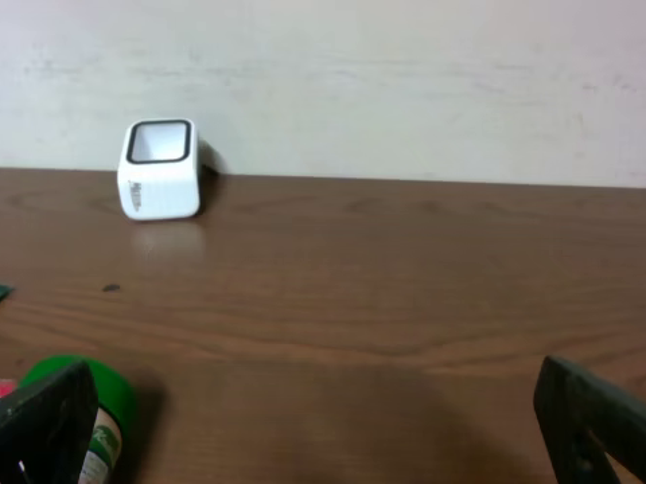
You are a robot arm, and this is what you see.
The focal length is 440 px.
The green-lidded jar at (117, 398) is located 184 mm from the end effector's fingertips.
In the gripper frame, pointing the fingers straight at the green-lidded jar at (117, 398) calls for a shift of 105 mm left and 106 mm down.
